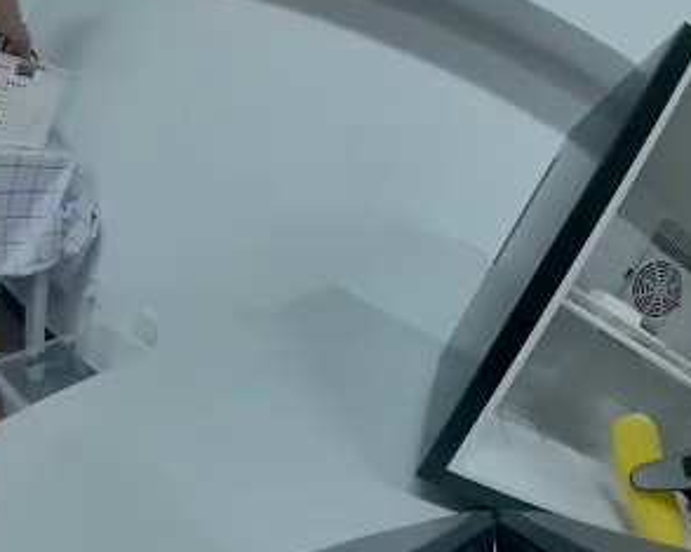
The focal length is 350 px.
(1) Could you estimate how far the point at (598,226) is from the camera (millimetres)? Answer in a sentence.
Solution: In camera coordinates, the point at (598,226) has a depth of 216 millimetres.
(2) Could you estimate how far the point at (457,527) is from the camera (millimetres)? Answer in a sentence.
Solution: In camera coordinates, the point at (457,527) has a depth of 81 millimetres.
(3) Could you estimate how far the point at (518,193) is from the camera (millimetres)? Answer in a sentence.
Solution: In camera coordinates, the point at (518,193) has a depth of 745 millimetres.
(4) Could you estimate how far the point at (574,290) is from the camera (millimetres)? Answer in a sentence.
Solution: In camera coordinates, the point at (574,290) has a depth of 275 millimetres.
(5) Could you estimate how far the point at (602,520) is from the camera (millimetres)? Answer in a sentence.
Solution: In camera coordinates, the point at (602,520) has a depth of 229 millimetres.
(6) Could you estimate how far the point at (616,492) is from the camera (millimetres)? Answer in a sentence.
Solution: In camera coordinates, the point at (616,492) has a depth of 279 millimetres.
